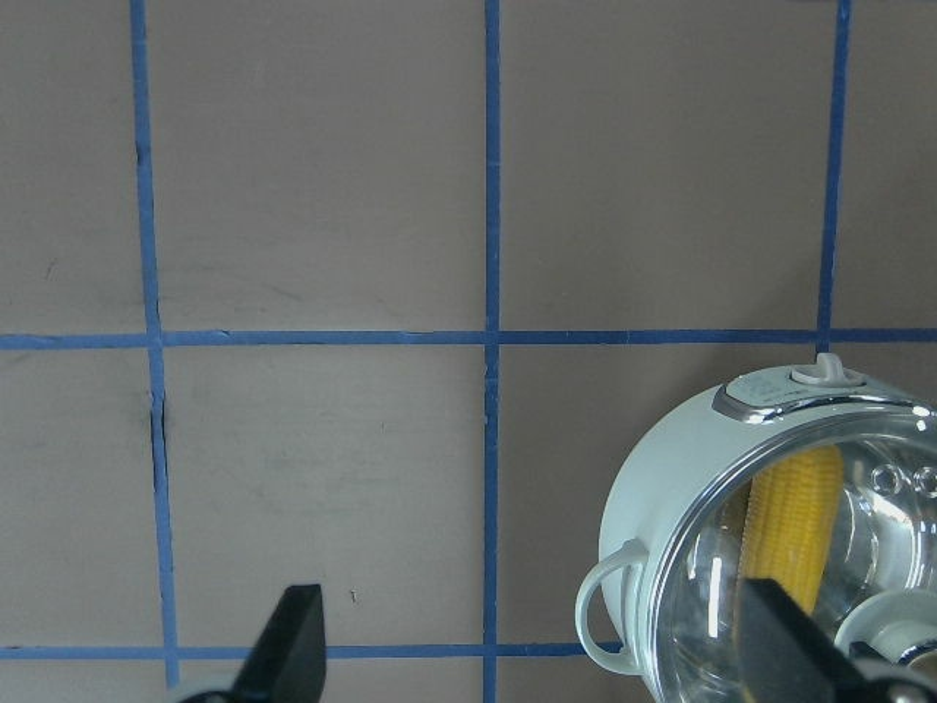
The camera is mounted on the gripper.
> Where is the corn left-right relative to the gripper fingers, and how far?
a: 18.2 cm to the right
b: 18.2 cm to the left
a
